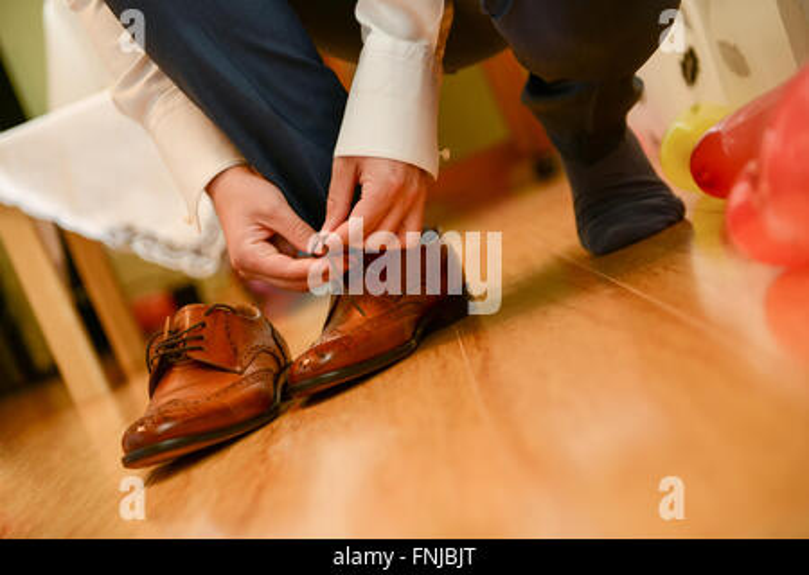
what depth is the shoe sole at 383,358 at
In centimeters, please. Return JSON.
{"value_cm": 103.9}

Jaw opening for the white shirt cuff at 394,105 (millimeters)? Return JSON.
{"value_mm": 110}

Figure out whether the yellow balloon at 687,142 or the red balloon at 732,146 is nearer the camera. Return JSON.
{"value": "red balloon"}

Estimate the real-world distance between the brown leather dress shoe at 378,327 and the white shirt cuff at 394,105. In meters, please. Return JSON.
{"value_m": 0.216}

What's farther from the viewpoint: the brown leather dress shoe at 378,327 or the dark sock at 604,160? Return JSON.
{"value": "dark sock"}

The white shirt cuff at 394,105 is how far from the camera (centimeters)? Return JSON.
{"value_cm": 97.9}

